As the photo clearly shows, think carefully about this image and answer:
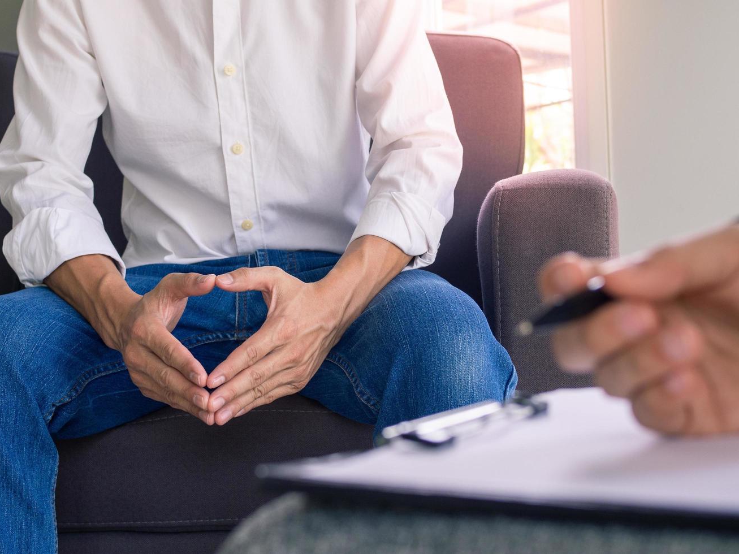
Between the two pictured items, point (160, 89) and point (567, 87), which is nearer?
point (160, 89)

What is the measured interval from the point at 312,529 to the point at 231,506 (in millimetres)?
739

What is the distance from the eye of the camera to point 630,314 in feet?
0.86

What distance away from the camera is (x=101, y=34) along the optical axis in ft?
3.62

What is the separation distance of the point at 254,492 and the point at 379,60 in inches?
23.8

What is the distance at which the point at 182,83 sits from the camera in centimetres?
110

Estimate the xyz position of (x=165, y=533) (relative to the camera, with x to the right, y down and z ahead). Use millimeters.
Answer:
(-254, 320, 932)

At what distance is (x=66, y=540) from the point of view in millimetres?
940

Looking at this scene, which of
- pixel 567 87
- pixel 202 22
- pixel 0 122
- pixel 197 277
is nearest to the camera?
pixel 197 277

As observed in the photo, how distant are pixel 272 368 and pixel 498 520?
1.98ft

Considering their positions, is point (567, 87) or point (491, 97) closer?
point (491, 97)

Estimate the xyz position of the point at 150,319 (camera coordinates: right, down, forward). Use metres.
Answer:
(-0.24, 0.05, 0.82)

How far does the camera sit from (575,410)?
33cm

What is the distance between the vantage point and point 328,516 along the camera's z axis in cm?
23

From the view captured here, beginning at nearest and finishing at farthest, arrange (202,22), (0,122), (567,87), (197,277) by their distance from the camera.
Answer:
1. (197,277)
2. (202,22)
3. (0,122)
4. (567,87)

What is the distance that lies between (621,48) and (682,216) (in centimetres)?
55

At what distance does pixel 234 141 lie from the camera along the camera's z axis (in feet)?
3.54

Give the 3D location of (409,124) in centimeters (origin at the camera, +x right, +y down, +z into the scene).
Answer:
(6, -21, 104)

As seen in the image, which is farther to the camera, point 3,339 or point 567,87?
point 567,87

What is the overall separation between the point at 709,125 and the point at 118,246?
61.4 inches

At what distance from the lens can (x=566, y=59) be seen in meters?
2.44

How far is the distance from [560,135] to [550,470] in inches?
93.3

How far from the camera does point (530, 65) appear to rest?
2.50 m
